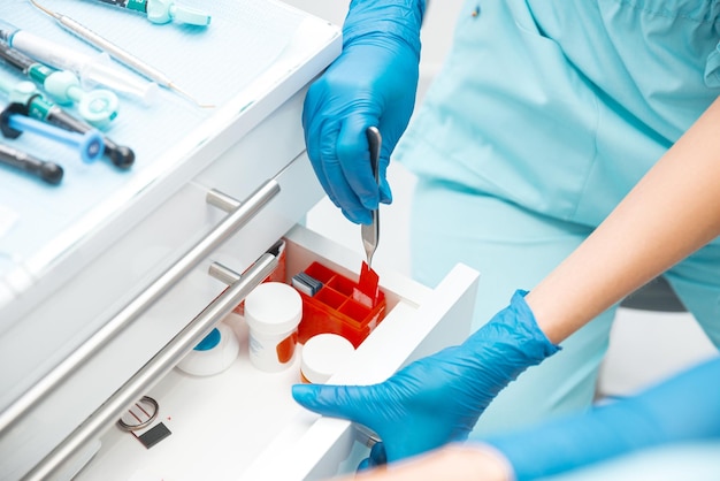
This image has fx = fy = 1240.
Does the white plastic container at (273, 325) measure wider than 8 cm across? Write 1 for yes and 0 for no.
0
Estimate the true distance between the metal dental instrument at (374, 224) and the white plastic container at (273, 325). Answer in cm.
12.2 cm
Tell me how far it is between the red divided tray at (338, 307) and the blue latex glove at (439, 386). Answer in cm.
15.5 cm
